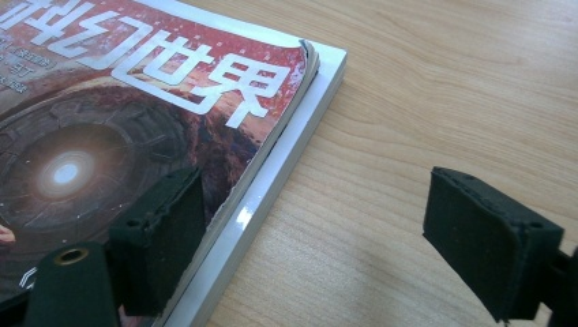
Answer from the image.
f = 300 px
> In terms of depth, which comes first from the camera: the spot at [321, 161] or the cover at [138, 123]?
The cover at [138, 123]
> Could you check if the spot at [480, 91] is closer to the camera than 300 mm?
Yes
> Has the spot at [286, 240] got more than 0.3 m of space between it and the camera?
No
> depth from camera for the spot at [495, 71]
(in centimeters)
Roughly 18.4 cm
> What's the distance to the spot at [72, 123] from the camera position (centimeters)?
Roughly 13.1 cm
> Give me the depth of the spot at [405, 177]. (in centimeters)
Roughly 14.9 cm
